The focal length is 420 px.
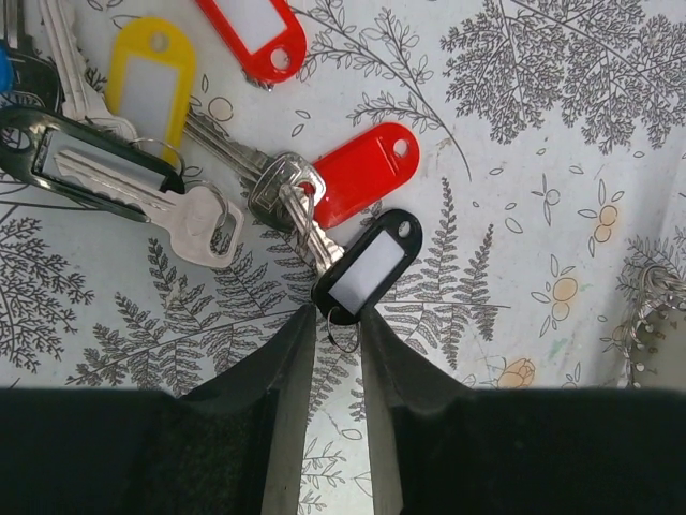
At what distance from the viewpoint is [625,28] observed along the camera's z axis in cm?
16.1

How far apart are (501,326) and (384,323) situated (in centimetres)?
7.3

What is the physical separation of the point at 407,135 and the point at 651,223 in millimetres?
126

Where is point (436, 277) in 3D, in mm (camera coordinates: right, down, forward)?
(35, 6, 161)

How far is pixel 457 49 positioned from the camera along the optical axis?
14.5cm

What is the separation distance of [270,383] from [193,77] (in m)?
0.09

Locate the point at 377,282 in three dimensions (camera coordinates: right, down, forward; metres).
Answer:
(0.012, 0.007, 0.151)

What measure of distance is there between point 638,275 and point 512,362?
0.240ft

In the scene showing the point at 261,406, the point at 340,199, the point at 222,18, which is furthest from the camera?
the point at 340,199

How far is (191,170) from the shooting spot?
0.13 meters

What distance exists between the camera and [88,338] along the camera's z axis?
0.432 feet

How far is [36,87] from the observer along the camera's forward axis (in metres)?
0.11

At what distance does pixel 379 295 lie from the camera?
0.15m

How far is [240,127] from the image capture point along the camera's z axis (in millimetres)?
131

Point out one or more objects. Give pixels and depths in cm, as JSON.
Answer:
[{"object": "black tag", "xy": [366, 267], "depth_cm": 14.8}, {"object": "yellow tag", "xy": [150, 86], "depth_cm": 11.9}]

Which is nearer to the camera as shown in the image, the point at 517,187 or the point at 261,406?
the point at 261,406

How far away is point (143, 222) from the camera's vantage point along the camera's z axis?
12.5 cm

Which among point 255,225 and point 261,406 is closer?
point 261,406
